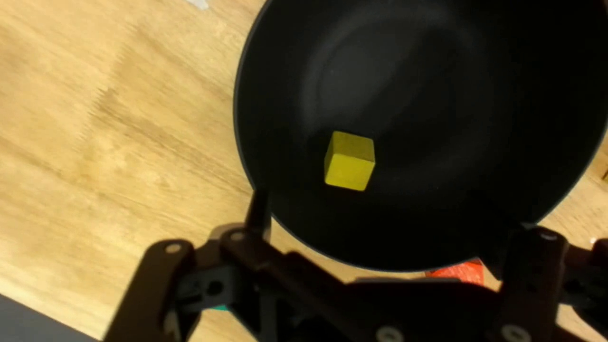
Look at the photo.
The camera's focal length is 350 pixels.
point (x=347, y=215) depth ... 222 mm
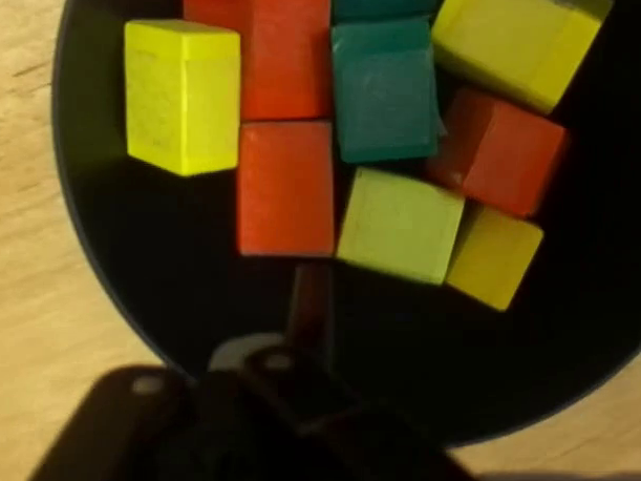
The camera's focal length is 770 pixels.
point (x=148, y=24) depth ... 207 mm
